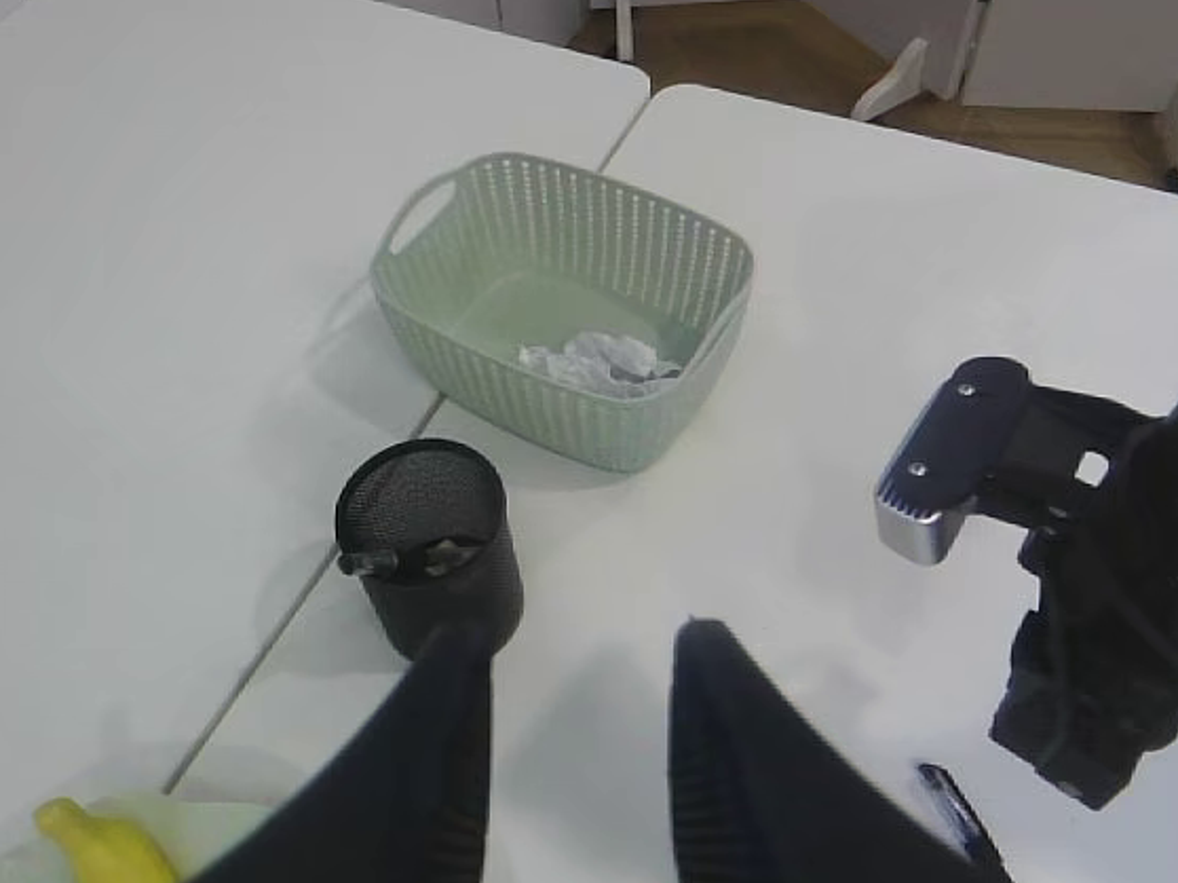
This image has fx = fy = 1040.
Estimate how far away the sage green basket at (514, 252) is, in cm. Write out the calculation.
Real span ≈ 17.0 cm
Edge pixels: (499, 426), (608, 181)
Apparent span = √((608 - 499)² + (426 - 181)²) = 268 px
Distance = focal length × real span / apparent span = 1040 × 17.0 / 268 = 66.0 cm
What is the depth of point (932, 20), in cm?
176.9
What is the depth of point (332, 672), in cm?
56.6
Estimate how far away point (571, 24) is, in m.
2.018
